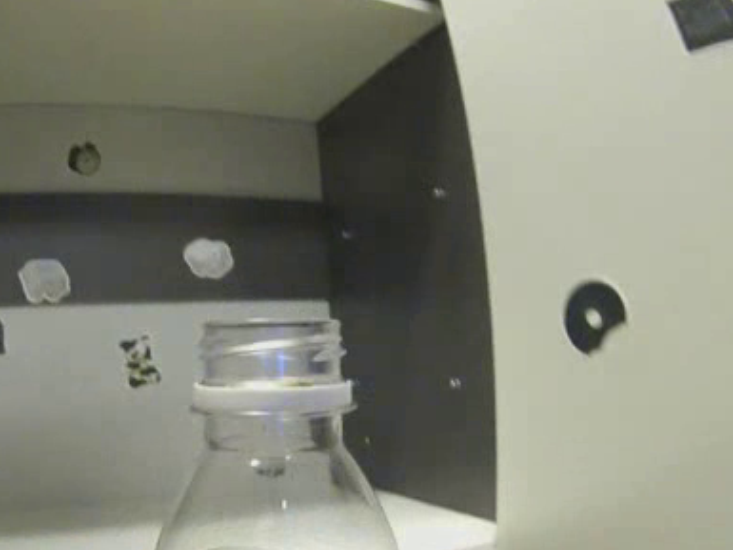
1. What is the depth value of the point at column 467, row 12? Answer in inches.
16.0 in.
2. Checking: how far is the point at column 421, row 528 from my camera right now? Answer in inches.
15.0 in.
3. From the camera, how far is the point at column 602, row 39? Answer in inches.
11.9 in.
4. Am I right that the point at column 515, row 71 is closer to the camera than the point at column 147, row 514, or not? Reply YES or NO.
YES.
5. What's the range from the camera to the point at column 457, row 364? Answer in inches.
16.9 in.
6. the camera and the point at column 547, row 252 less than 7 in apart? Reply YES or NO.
NO.
